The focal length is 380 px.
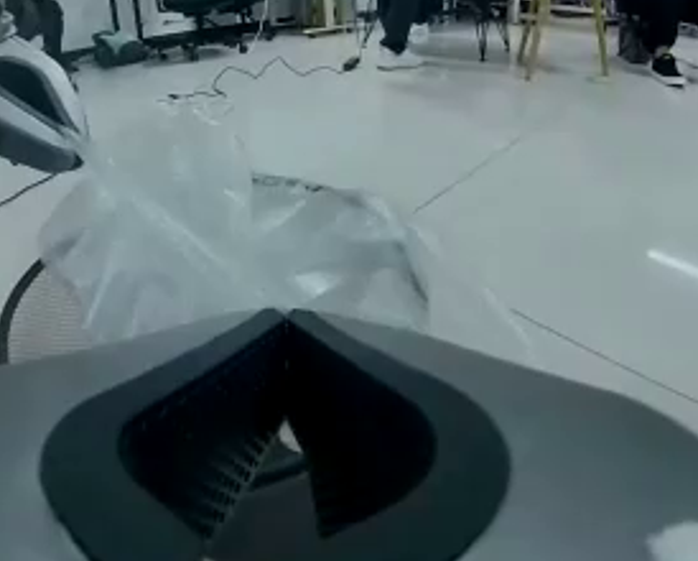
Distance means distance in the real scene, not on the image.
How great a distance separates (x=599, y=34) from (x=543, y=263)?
5.413ft

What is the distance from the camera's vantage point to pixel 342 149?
0.96m

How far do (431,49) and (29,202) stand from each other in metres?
2.36

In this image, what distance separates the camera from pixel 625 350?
1.569ft

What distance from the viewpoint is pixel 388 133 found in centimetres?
104.9

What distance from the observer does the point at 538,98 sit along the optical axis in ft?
4.25

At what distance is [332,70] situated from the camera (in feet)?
5.64

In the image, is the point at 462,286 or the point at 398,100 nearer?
the point at 462,286

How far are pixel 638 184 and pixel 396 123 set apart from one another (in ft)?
2.23

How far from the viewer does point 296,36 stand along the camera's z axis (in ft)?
9.19

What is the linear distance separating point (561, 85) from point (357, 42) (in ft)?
5.33

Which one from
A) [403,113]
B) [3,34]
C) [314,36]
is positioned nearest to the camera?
[3,34]

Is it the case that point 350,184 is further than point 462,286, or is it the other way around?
point 350,184

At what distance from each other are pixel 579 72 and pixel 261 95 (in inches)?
62.31

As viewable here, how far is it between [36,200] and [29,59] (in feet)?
2.57

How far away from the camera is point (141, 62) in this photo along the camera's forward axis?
7.143 ft

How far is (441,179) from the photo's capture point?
83.0cm

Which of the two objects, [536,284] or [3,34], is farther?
[536,284]

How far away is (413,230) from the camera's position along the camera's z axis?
68.8 cm

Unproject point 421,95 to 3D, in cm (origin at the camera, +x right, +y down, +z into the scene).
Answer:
(29.7, -68.1, 134.5)

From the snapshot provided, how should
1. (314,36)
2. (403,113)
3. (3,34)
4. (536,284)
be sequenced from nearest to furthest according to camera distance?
(3,34), (536,284), (403,113), (314,36)

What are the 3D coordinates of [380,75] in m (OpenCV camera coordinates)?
(0.172, -0.930, 1.607)

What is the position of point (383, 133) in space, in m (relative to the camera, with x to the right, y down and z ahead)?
(0.107, -0.411, 1.050)
